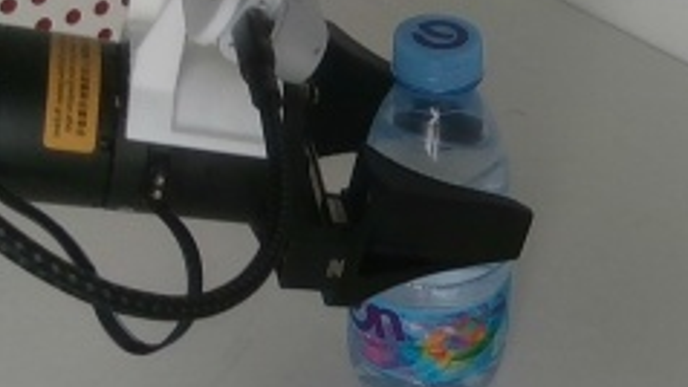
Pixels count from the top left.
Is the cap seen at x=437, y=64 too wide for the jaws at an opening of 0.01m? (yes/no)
yes
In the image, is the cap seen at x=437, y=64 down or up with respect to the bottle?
up
